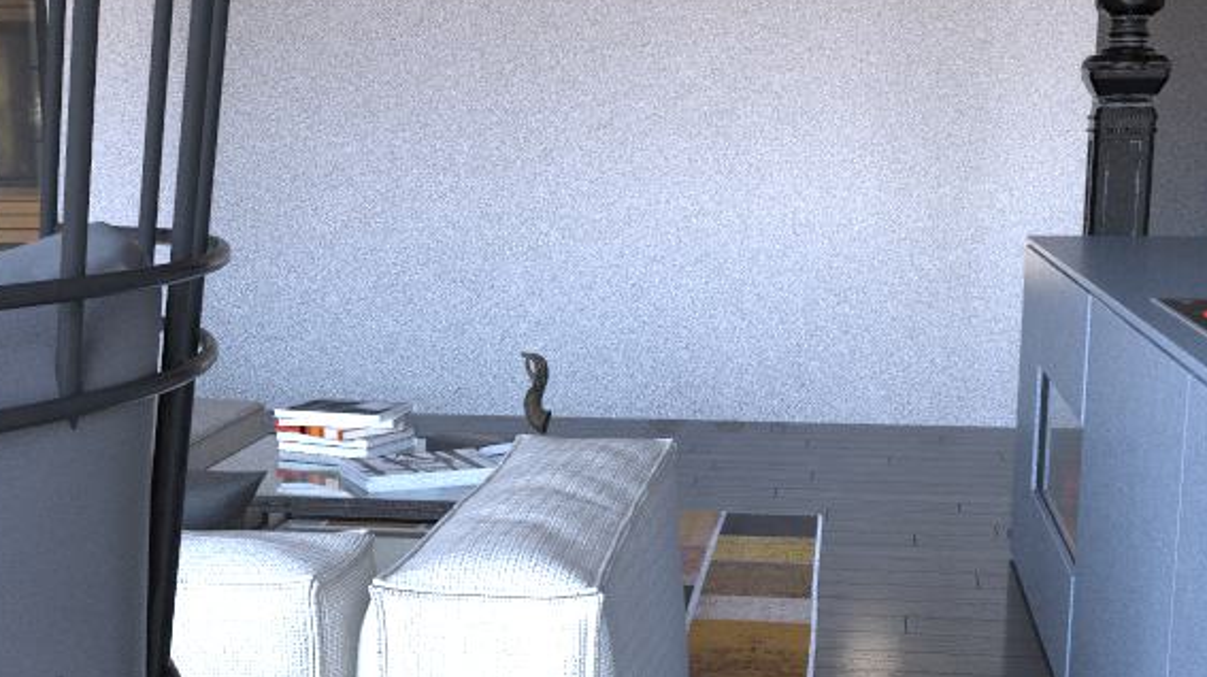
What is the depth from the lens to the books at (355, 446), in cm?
434.9
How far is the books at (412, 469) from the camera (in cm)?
398.2
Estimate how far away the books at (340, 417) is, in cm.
433.3
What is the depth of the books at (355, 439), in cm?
434.5
